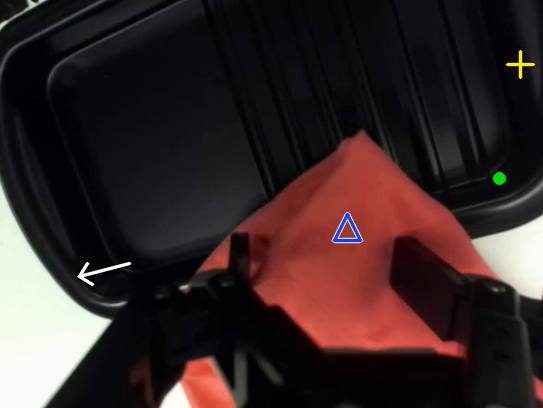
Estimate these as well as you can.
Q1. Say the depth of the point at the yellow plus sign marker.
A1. 6.6 in

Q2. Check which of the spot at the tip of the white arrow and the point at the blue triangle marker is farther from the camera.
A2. the spot at the tip of the white arrow

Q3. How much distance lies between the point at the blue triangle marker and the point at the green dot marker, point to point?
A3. 2.6 in

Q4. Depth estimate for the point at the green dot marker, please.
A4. 6.9 in

